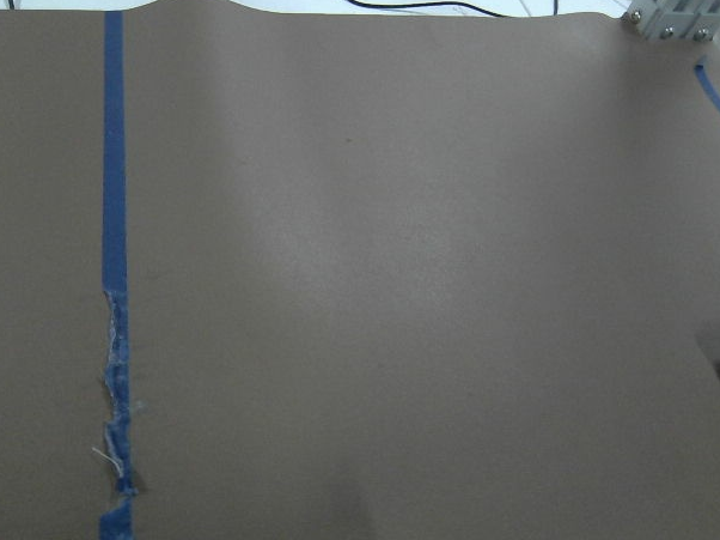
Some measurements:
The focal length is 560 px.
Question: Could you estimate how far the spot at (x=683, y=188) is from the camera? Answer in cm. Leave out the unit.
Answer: 33.4

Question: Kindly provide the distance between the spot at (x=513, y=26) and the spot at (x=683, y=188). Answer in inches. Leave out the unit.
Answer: 6.5

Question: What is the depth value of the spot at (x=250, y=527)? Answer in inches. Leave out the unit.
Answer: 7.8

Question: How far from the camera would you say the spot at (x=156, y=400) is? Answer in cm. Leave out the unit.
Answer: 21.6

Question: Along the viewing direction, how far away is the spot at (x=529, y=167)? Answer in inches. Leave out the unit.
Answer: 12.7

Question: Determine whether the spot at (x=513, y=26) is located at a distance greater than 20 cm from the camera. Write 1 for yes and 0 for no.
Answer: 1

